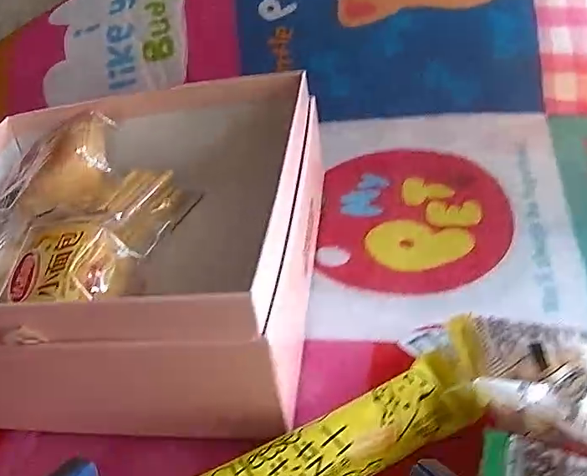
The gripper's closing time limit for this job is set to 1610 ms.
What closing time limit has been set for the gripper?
The gripper's closing time limit is set to 1610 ms.
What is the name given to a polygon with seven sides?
A heptagon
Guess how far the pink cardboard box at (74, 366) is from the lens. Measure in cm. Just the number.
21.0
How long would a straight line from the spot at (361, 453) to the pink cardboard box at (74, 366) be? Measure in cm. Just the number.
10.4
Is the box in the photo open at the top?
Yes, the box is open at the top.
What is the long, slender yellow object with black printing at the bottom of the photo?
A wrapped snack stick
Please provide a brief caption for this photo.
Packaged snacks and a box on a colourful printed surface
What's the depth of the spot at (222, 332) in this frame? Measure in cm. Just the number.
19.5
